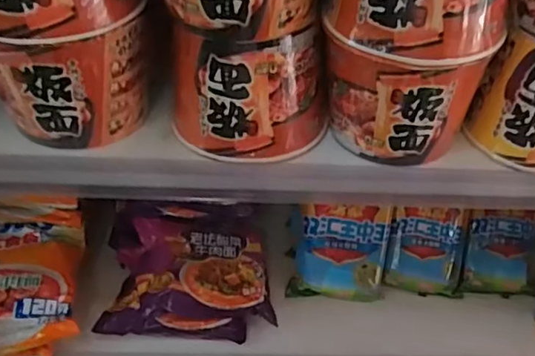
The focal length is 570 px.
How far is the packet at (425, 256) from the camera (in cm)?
77.4
